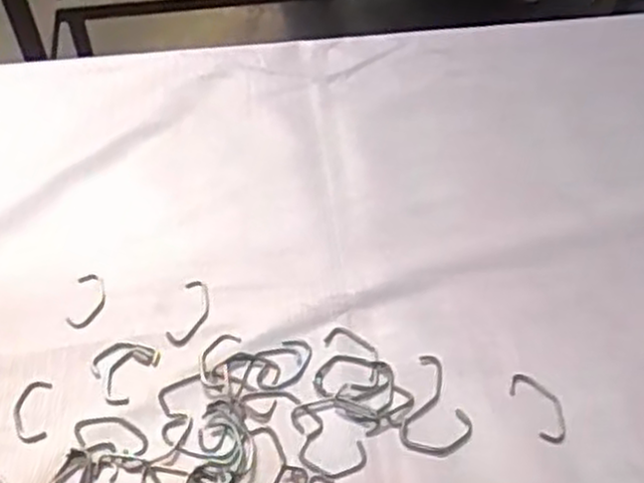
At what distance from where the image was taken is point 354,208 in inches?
18.77

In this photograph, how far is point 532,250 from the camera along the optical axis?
17.56 inches

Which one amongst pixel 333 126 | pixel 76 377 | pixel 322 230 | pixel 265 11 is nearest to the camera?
pixel 76 377

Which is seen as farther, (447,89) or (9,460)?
(447,89)

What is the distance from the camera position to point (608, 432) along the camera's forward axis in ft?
1.241

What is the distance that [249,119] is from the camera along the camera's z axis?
526 millimetres

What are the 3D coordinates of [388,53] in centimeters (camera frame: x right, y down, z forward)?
(4.8, -13.5, 56.4)

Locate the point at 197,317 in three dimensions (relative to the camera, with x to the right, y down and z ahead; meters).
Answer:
(-0.067, 0.041, 0.427)

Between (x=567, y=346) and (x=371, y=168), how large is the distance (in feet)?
0.533

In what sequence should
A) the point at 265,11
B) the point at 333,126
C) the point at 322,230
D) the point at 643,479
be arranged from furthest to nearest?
1. the point at 265,11
2. the point at 333,126
3. the point at 322,230
4. the point at 643,479

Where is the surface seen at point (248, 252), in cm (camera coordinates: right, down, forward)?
(-4.2, 0.6, 45.0)

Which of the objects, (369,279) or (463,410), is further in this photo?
(369,279)

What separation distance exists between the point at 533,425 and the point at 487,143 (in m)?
0.201

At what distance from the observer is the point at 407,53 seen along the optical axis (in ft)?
1.849

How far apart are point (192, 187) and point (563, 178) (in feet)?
0.745

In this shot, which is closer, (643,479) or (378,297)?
(643,479)

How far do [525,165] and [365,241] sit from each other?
0.381ft

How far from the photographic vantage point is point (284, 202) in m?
0.474

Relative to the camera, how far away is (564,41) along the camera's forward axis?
0.566 meters

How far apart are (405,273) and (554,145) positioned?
145 mm

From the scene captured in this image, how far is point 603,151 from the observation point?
1.651 feet

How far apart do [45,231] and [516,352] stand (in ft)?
0.916

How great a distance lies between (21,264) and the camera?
452 millimetres
